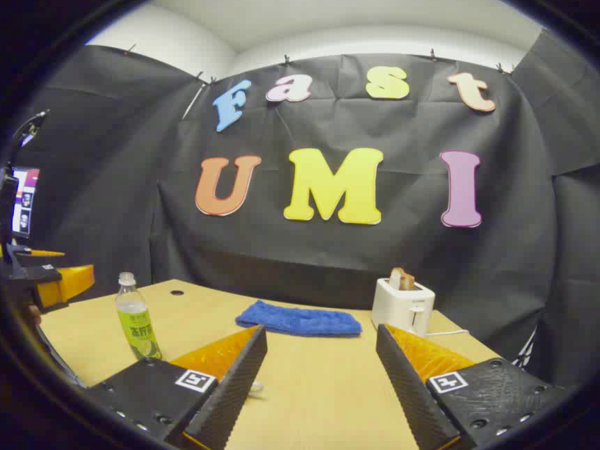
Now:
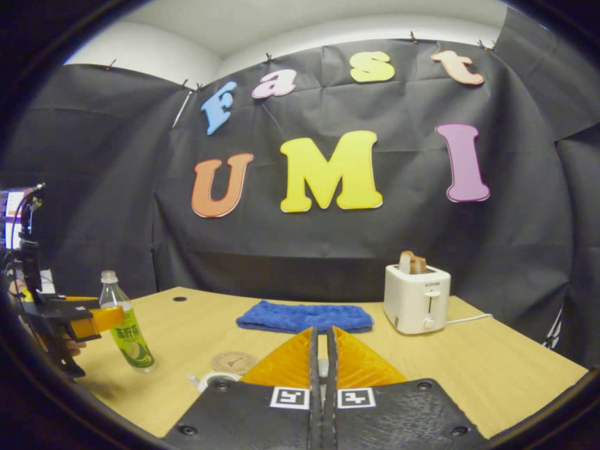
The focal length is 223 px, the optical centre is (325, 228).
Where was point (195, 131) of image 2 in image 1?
[205, 126]
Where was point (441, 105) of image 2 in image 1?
[449, 129]
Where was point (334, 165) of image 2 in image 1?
[339, 179]
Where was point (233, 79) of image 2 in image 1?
[249, 78]
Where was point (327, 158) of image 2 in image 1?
[333, 172]
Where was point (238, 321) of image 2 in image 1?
[237, 320]
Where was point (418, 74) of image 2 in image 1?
[432, 95]
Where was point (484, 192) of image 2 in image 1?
[476, 219]
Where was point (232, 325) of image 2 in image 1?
[231, 323]
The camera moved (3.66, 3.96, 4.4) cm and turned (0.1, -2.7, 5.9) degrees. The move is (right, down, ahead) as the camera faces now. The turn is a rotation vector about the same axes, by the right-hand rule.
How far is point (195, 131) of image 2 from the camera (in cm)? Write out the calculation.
Match in image 1: (205, 126)
Lens distortion: too large to triangulate
Estimated depth ~ 94.5 cm
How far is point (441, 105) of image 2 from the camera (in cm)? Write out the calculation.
Match in image 1: (449, 129)
Lens distortion: too large to triangulate
Estimated depth ~ 62.5 cm
